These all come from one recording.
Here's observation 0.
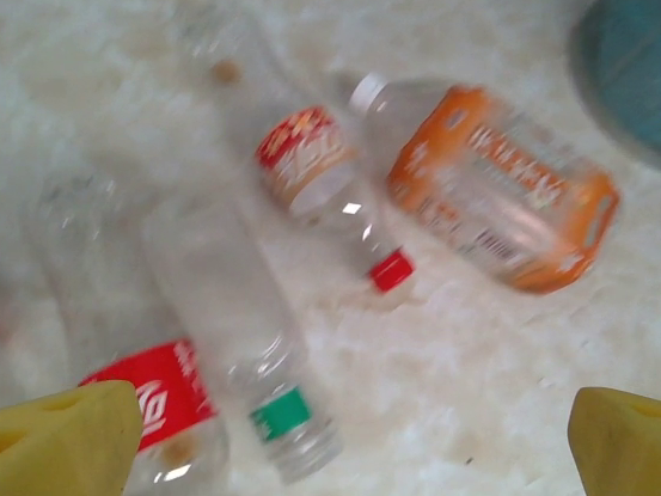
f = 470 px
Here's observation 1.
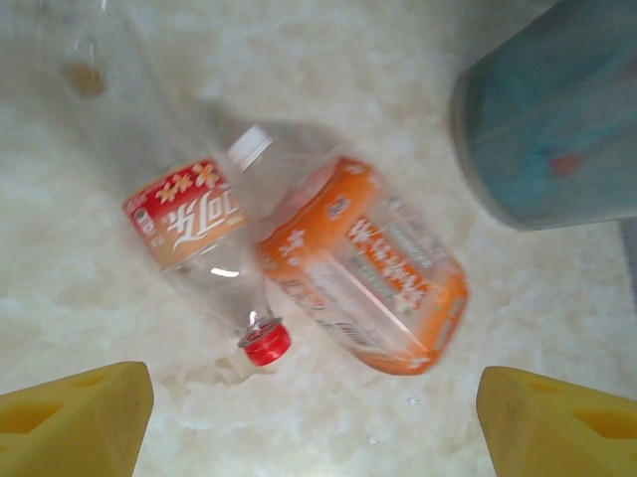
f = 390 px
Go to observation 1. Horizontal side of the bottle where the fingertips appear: right
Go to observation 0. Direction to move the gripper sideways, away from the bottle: left.
